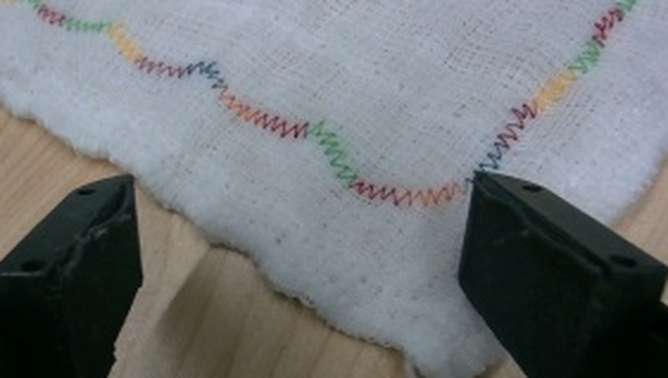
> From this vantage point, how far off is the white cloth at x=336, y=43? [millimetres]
about 132 mm
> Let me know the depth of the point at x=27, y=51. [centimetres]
about 13.3 cm
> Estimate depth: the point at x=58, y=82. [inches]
about 5.1 in
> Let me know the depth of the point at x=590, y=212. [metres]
about 0.111 m
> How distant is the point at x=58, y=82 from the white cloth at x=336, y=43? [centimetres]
about 7.3 cm
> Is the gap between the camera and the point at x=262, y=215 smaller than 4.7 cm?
no
